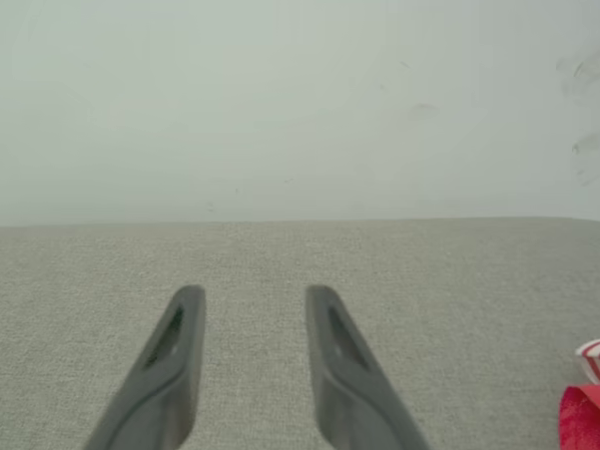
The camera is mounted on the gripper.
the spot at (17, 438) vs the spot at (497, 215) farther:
the spot at (497, 215)
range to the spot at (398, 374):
302mm
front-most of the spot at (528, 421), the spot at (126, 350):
the spot at (528, 421)
